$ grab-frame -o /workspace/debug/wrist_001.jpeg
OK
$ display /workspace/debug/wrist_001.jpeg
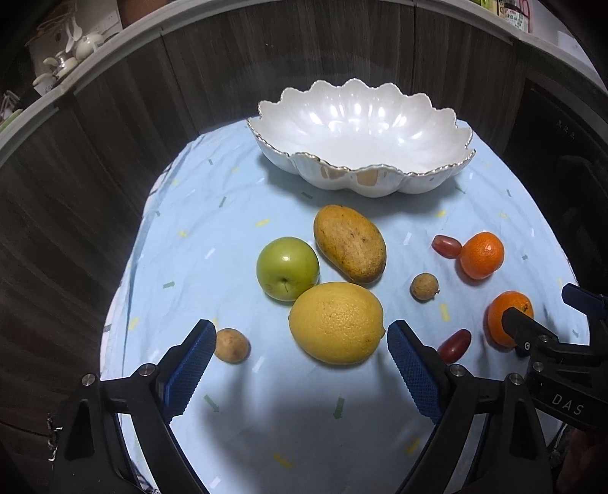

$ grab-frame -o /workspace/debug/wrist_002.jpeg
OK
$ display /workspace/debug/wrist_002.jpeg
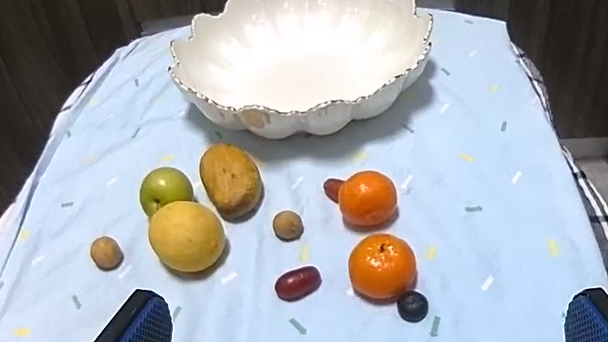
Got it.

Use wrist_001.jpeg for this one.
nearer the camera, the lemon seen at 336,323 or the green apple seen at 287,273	The lemon
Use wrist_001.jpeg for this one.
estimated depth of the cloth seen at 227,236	23 cm
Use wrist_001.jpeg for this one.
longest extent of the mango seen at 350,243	7 cm
